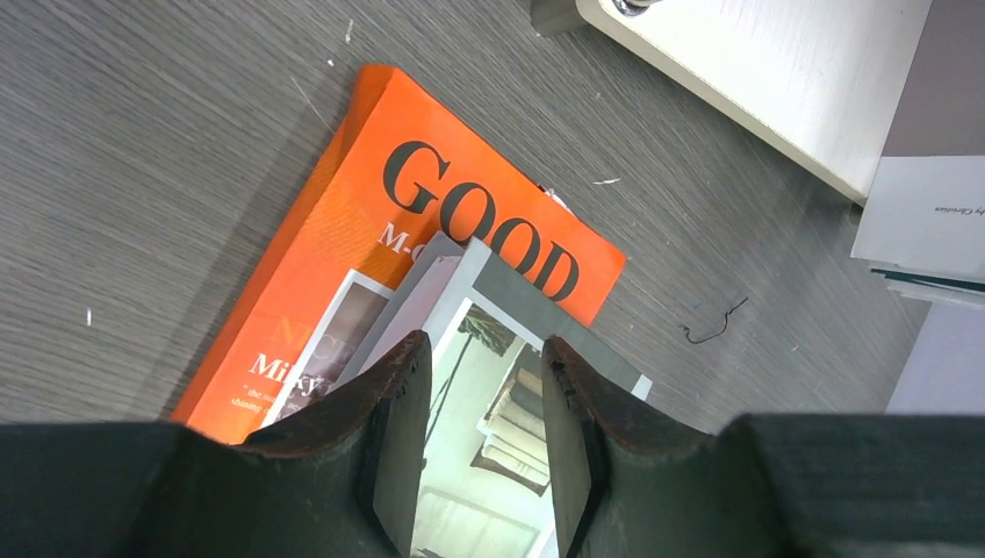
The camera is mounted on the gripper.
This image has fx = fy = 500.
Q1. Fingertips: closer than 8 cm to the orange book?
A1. No.

